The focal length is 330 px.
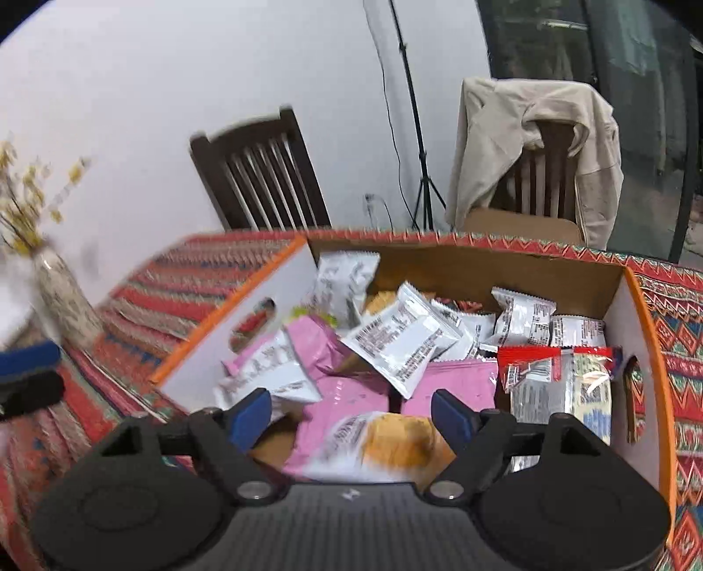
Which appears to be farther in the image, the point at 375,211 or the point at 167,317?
the point at 375,211

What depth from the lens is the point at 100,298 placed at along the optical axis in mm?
537

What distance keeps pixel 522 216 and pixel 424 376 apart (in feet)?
2.960

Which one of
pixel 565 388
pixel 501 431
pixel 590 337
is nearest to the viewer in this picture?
pixel 501 431

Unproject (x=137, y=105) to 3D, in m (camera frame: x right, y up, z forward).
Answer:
(-0.482, 0.474, 0.493)

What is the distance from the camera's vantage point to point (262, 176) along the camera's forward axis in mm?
842

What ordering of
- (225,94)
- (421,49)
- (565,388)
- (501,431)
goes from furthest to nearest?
(421,49) → (225,94) → (565,388) → (501,431)

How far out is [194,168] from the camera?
0.676m

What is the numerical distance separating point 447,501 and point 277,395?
6.28 inches

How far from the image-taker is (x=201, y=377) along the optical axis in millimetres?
241

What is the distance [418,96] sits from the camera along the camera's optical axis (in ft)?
4.124

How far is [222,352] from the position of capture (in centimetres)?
26.2

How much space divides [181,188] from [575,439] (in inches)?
32.74

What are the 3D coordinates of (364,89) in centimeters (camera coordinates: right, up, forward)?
(4.6, 98.5, 116.4)

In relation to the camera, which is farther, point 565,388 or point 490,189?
point 490,189

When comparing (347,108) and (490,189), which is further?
(347,108)

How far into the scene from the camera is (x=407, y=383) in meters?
0.212

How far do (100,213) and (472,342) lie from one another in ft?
2.322

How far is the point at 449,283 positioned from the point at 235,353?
203 millimetres

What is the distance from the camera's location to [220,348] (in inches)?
10.21

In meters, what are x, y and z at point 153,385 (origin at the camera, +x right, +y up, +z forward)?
(-0.147, -0.050, 0.205)

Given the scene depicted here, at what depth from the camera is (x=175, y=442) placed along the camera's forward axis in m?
0.077
